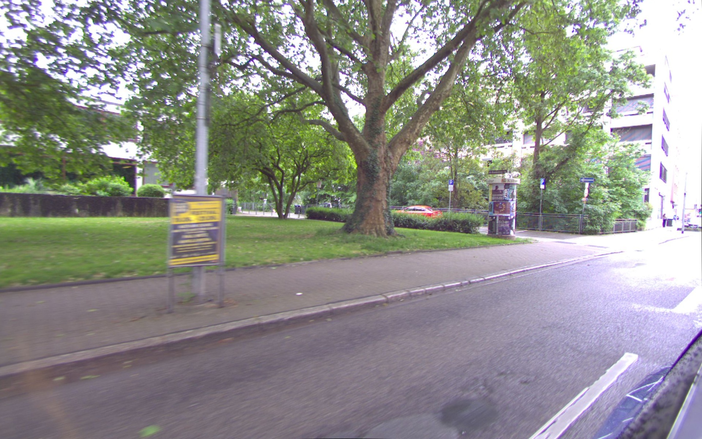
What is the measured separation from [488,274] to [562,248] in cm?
782

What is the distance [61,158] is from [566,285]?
1728 centimetres

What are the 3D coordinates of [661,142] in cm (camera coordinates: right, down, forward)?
(3319, -743, 3824)

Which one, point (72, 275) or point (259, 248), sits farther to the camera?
point (259, 248)

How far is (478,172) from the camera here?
37.9 m

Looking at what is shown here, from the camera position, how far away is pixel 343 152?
24.7m

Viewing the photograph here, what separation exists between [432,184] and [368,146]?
93.0ft

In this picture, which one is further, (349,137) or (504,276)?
(349,137)

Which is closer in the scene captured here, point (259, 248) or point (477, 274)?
point (477, 274)

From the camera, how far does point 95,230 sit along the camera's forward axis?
12855 millimetres

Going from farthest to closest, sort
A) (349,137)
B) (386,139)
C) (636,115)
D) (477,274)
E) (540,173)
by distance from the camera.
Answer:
1. (636,115)
2. (540,173)
3. (386,139)
4. (349,137)
5. (477,274)

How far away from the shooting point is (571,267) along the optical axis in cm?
1017

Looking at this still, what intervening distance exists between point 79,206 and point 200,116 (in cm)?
2128

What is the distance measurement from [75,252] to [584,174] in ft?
94.1

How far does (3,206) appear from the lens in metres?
19.0

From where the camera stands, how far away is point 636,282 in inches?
316

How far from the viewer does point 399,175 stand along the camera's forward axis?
118 ft

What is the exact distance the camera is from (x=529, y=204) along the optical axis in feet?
86.2

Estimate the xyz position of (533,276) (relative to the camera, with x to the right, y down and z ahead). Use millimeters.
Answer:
(4577, 1423, 8862)

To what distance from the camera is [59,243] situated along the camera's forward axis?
953 centimetres

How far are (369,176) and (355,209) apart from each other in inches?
49.7

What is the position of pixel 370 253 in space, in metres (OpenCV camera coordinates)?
(0.67, 1.02, 10.06)

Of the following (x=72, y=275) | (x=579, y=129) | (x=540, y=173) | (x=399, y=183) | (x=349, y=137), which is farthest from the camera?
(x=399, y=183)
